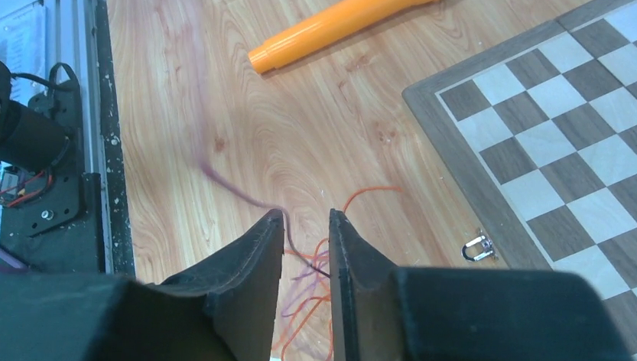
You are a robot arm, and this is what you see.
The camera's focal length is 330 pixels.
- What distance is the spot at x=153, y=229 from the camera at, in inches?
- 13 inches
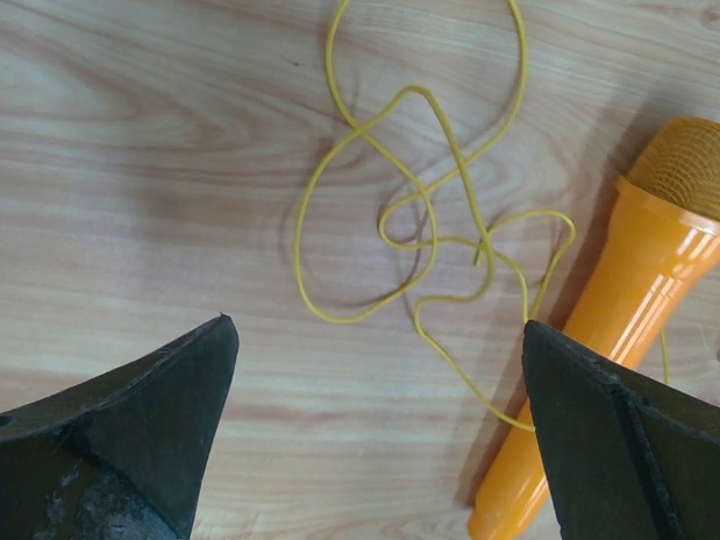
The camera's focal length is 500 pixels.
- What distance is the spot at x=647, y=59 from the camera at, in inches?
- 7 inches
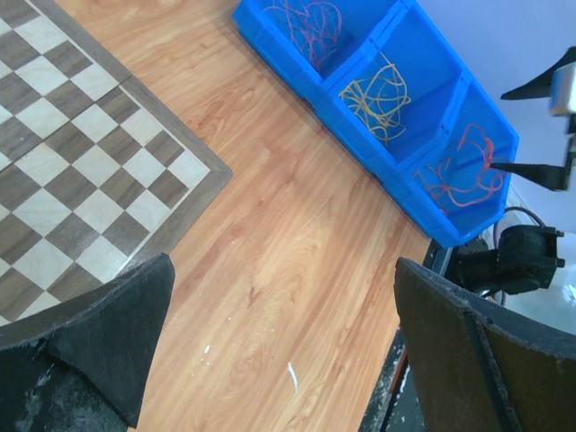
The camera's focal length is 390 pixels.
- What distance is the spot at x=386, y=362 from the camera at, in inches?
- 20 inches
